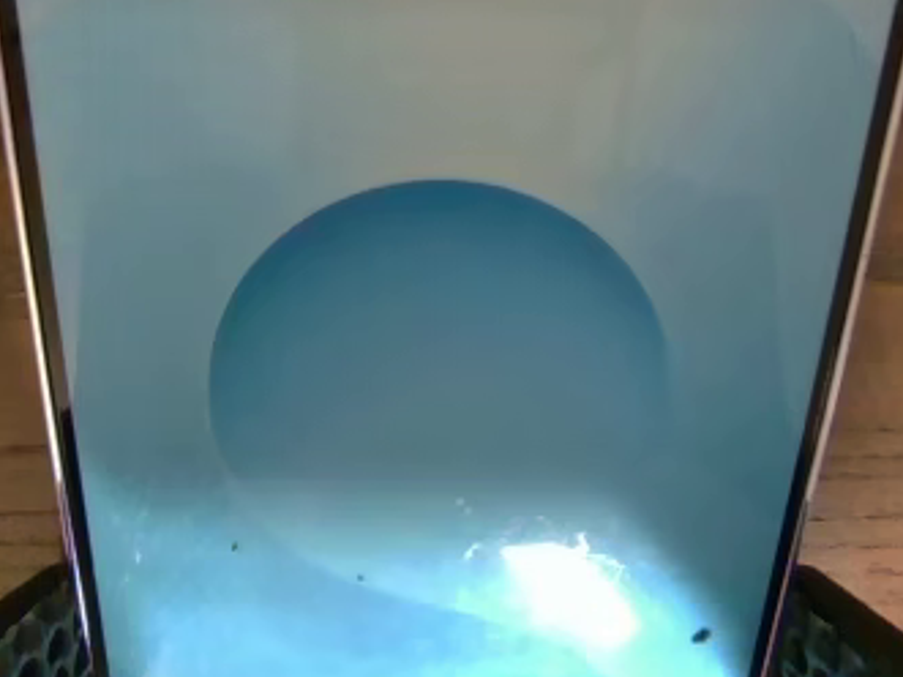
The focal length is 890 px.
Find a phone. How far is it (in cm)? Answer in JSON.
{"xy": [451, 77], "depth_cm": 6.8}
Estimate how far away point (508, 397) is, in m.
0.078
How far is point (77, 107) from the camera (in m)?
0.068
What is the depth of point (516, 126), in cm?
6.9
